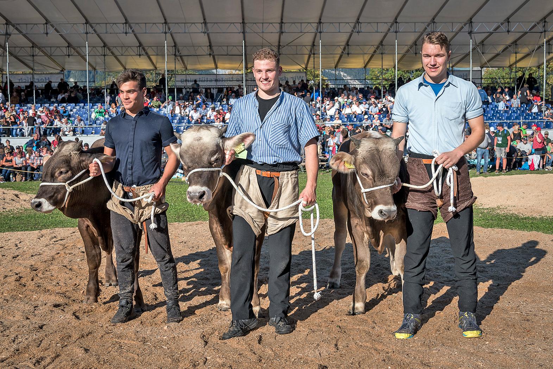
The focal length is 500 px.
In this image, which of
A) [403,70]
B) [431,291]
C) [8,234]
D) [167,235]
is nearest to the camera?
[167,235]

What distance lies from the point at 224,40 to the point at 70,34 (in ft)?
27.5

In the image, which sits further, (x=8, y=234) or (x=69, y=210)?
(x=8, y=234)

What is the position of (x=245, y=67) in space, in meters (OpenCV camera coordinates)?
(-1.73, -6.44, 27.56)

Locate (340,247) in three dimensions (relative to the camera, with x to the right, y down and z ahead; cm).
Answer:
(87, 85, 674)

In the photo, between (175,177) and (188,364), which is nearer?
(188,364)

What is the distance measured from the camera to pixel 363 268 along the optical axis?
17.8ft

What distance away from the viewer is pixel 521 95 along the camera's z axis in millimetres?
28531

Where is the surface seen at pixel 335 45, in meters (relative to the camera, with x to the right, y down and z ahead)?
(3.62, -8.43, 30.48)

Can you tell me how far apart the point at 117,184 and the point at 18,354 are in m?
1.83

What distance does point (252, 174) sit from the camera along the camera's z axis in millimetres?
4691

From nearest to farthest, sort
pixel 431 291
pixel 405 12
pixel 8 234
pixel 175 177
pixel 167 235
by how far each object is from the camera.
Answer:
pixel 167 235, pixel 431 291, pixel 8 234, pixel 175 177, pixel 405 12

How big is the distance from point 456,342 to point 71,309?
13.1 feet

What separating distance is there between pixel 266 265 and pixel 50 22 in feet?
78.8

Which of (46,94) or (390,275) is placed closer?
(390,275)

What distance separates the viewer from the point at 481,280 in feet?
21.2

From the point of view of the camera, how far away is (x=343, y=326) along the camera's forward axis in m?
4.85

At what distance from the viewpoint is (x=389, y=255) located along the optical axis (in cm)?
726

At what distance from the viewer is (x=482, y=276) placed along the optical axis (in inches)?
260

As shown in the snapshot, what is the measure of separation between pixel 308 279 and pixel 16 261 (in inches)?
175

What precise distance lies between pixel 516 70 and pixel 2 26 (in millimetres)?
31209

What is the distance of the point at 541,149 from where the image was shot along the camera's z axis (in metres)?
21.4

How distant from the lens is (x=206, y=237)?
369 inches
